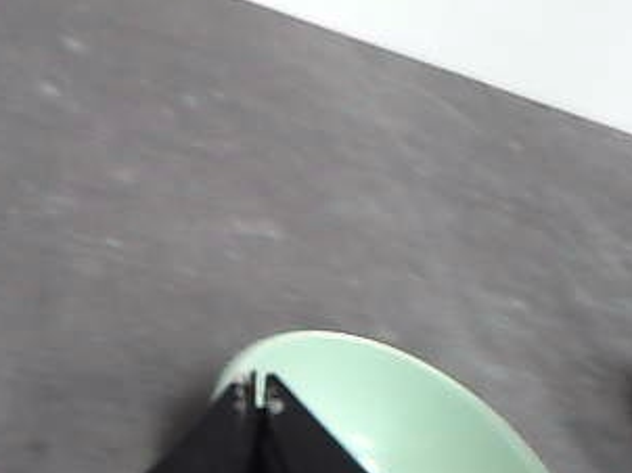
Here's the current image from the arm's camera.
distance camera to the pale green bowl at (430, 465): 38.1 cm
pixel (484, 457) z-depth: 37.8 cm
spatial distance the pale green bowl at (430, 465) to pixel (536, 415): 14.0 cm
